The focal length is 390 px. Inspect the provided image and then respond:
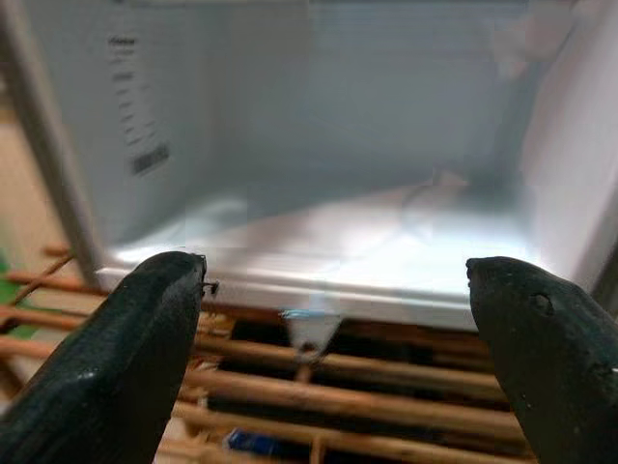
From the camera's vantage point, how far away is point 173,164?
16.22 inches

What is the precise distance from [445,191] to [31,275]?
16.67 inches

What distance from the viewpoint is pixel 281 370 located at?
294mm

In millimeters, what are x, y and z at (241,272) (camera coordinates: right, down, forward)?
(-54, 35, 313)

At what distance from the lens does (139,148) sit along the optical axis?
1.192 feet

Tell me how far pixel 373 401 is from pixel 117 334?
22.7 centimetres

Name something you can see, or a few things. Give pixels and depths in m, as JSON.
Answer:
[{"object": "open fridge", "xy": [318, 242], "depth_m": 0.341}]

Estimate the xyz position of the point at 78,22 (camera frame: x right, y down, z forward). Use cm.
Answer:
(-17.2, -15.3, 29.0)

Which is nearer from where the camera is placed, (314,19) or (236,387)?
(236,387)

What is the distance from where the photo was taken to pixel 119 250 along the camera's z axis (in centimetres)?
34.0

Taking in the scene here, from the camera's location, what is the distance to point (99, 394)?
2.14 inches

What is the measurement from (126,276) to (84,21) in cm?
30.6

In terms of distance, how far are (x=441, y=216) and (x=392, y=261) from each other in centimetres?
8.3

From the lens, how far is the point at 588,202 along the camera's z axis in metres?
0.225

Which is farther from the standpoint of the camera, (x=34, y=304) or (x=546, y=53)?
(x=34, y=304)

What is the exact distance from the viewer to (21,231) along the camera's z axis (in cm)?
94.6

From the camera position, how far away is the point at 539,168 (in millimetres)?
292
